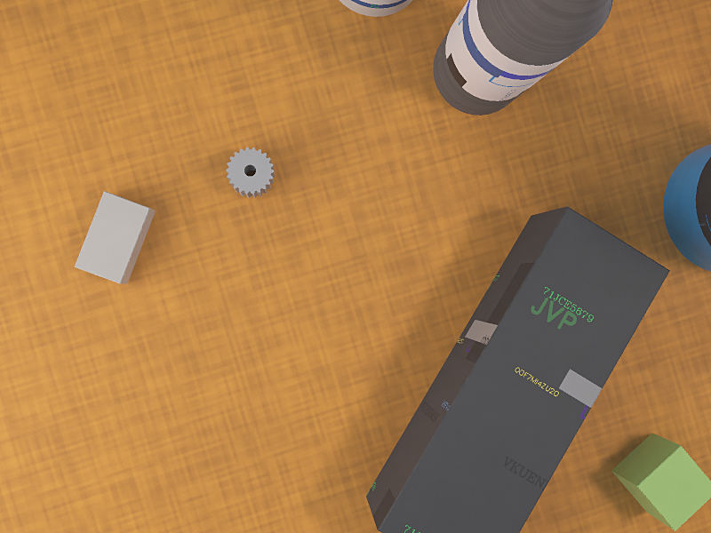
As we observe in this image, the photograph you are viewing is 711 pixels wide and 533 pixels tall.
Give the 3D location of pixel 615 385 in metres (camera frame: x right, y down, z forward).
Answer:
(0.172, 0.078, 0.491)

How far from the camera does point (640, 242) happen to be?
493mm

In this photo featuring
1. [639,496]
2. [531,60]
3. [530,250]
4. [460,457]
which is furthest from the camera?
[639,496]

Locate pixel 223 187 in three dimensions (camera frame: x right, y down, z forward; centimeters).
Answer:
(-8.4, -5.0, 47.0)

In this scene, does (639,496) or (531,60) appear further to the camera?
(639,496)

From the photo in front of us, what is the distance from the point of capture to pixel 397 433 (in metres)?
0.478

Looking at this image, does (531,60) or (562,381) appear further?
(562,381)

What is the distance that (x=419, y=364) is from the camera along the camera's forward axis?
18.89 inches

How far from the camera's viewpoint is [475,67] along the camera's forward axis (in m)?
0.406

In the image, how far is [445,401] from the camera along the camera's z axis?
42.9 centimetres

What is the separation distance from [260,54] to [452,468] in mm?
279

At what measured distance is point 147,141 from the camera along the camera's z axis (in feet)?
1.531

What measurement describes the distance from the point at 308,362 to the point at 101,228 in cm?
15.1

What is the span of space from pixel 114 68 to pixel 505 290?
0.278 metres

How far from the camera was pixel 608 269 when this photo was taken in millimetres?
423

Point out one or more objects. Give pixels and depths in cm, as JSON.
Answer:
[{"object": "box", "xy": [517, 381], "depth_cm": 41.8}, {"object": "block", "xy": [664, 481], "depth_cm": 45.4}, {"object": "gear", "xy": [249, 164], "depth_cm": 44.9}]

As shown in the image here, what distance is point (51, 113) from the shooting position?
46.2 centimetres

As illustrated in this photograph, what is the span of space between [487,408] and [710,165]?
20.1 centimetres
